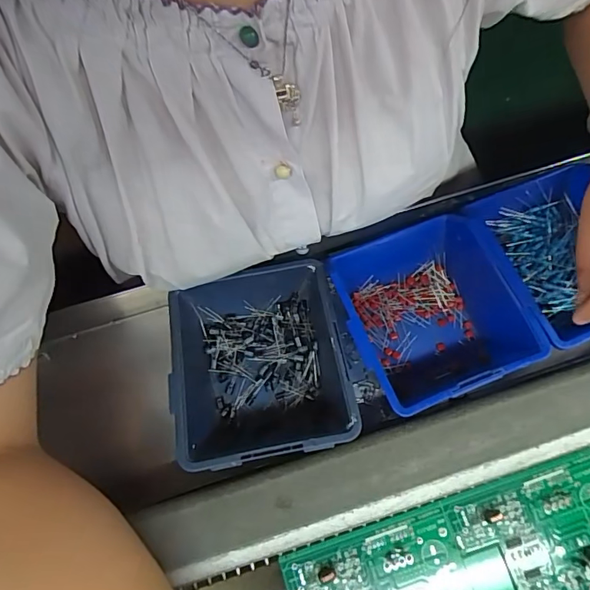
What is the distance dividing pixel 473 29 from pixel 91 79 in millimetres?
209

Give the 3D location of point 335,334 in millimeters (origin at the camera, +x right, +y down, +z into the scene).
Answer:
(29, 28, 327)

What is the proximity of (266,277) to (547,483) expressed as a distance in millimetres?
240

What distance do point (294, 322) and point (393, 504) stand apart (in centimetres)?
15.2

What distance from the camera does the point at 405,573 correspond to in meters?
0.285

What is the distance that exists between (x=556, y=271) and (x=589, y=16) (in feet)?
0.614

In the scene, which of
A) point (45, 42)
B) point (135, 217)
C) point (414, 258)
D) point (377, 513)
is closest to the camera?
point (45, 42)

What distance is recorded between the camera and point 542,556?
0.938ft

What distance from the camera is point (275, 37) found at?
8.70 inches

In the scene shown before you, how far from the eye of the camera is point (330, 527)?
289 millimetres

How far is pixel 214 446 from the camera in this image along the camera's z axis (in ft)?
1.134

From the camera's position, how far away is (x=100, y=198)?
25.7 centimetres

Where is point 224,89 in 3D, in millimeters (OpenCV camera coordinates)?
(-36, -104, 232)

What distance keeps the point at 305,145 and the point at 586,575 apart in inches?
12.29

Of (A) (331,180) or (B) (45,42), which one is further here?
(A) (331,180)

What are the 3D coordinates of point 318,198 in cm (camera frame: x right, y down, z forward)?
(1.5, -6.3, 29.9)

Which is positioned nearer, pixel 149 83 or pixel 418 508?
pixel 149 83

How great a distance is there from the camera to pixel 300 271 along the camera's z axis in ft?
1.176

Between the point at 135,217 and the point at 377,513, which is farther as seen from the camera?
the point at 377,513

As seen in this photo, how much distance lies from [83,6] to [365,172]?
17.0 cm

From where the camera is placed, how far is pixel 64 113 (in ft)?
0.687

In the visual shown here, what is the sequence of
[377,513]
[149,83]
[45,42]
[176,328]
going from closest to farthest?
[45,42]
[149,83]
[377,513]
[176,328]

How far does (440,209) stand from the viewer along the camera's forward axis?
37.9 cm
